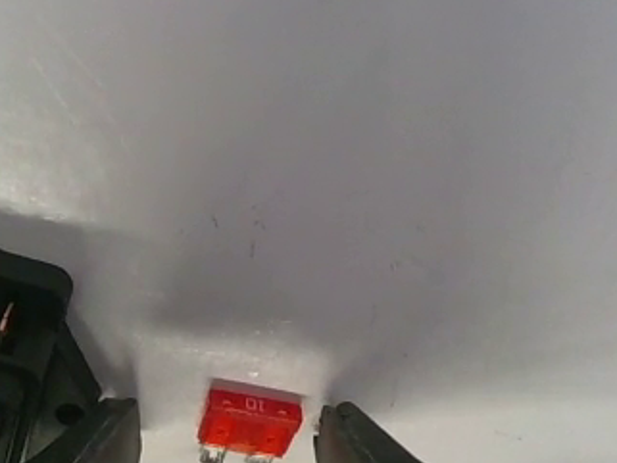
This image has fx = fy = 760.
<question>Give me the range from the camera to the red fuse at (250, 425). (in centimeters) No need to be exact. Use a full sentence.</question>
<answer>In this image, the depth of the red fuse at (250, 425) is roughly 15 cm.</answer>
